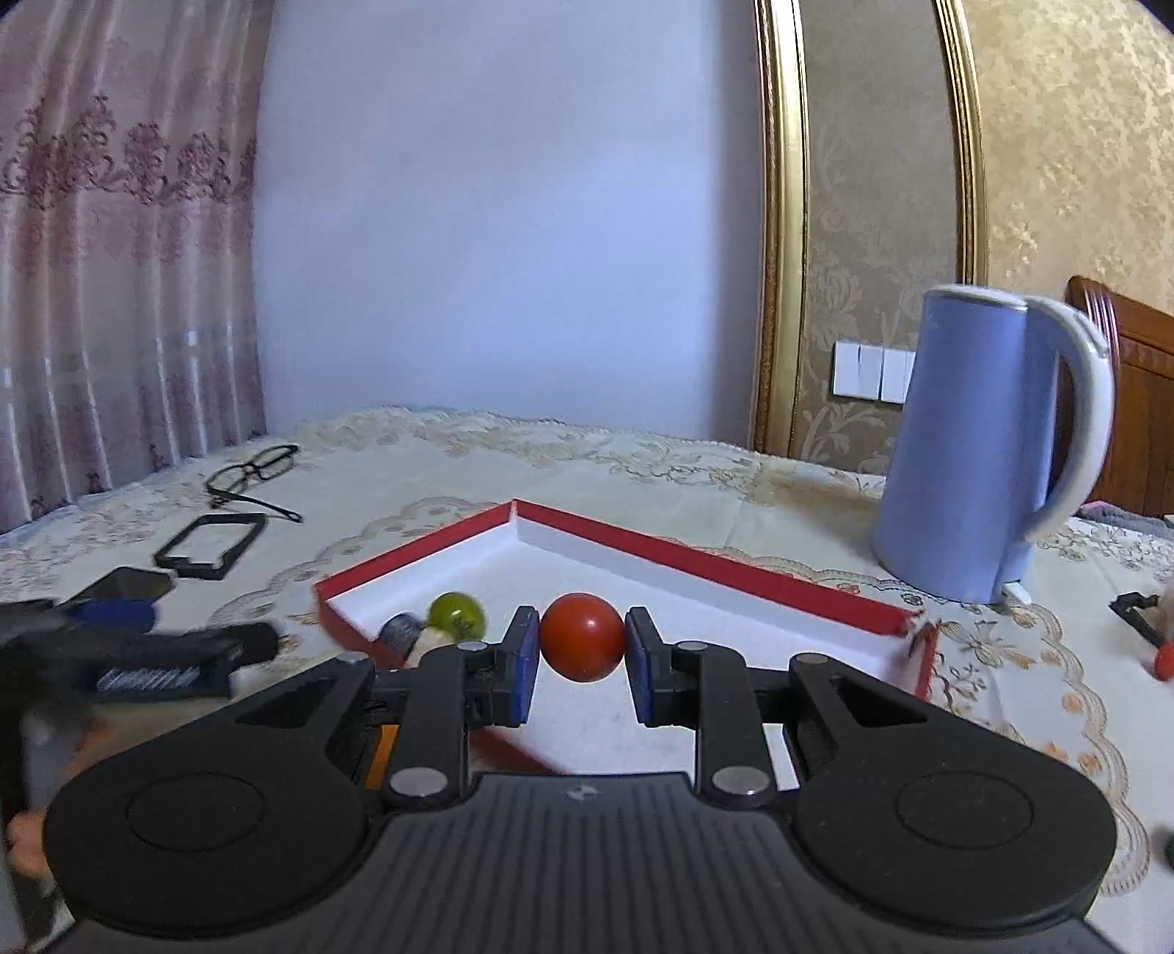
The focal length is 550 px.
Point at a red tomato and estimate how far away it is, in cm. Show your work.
Pixel: (582, 637)
Endpoints: (582, 592), (582, 682)
Span in pixels = 682 - 592 = 90 px
True span ~ 2.2 cm
Depth = focal length * true span / span in pixels = 550 * 2.2 / 90 = 13.4 cm
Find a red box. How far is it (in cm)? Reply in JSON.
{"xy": [704, 561], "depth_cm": 34.8}
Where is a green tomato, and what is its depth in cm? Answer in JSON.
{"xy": [456, 613], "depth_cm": 28.7}
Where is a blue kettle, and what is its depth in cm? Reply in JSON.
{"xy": [968, 456], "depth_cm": 31.8}
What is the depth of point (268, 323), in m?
1.209
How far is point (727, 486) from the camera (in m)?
0.562
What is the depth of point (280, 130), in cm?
102.6
